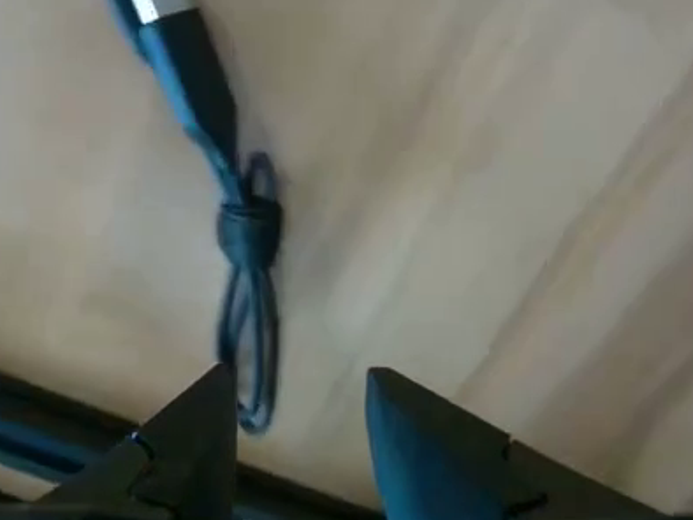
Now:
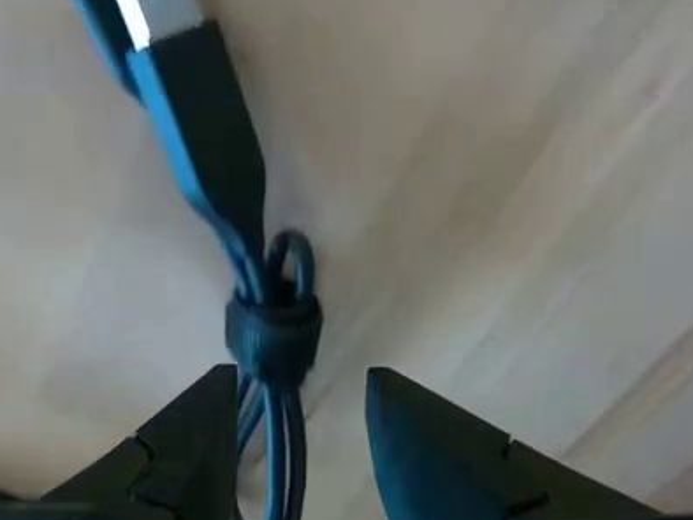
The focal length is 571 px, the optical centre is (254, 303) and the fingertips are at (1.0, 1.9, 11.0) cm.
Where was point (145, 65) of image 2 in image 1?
[151, 36]
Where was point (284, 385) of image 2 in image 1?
[259, 268]
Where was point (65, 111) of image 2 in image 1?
[97, 77]
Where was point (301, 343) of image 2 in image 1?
[274, 238]
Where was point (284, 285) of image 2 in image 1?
[255, 197]
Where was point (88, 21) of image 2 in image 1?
[113, 10]
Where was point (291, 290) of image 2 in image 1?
[260, 200]
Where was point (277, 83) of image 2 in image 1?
[244, 51]
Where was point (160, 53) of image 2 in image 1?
[162, 27]
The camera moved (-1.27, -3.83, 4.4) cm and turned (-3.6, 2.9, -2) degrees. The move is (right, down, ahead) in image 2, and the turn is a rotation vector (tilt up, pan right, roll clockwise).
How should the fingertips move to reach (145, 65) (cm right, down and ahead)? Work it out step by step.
In image 1: (151, 36)
Lens distortion: small
With the camera's turn undone = (151, 36) rotated by (3.6, -2.9, 2) degrees = (127, -16)
Parallax in y = -16 − 65 = -81 px
Pixels from centre = -16 − 303 = -319 px
Depth = (focal length × move down − pixels from centre × move ahead) / parallax = (571 × (-3.83) − (-319) × 4.4) / (-81) = (-2186.93 − (-1403.6)) / (-81) = -783.33 / (-81) = 9.7 cm
Right of the camera = (x − centre x) × depth / focal length = (145 − 254) × 9.7 / 571 = -1.9 cm
Down from the camera = (y − centre y) × depth / focal length = (65 − 303) × 9.7 / 571 = -4.0 cm
Offset = (right, down, depth) − fingertips = (-1.9, -4.0, 9.7) − (1.0, 1.9, 11.0) = (-2.9, -5.9, -1.3) cm
Between the fingers? no
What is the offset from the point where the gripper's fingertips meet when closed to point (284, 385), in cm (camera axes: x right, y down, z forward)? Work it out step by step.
In image 1: (259, 268)
Lens distortion: small
With the camera's turn undone = (259, 268) rotated by (3.6, -2.9, 2) degrees = (232, 231)
Parallax in y = 231 − 385 = -154 px
Pixels from centre = 231 − 303 = -72 px
Depth = (focal length × move down − pixels from centre × move ahead) / parallax = (571 × (-3.83) − (-72) × 4.4) / (-154) = (-2186.93 − (-316.8)) / (-154) = -1870.13 / (-154) = 12.1 cm
Right of the camera = (x − centre x) × depth / focal length = (284 − 254) × 12.1 / 571 = 0.6 cm
Down from the camera = (y − centre y) × depth / focal length = (385 − 303) × 12.1 / 571 = 1.7 cm
Offset = (right, down, depth) − fingertips = (0.6, 1.7, 12.1) − (1.0, 1.9, 11.0) = (-0.4, -0.2, 1.1) cm
Between the fingers? maybe
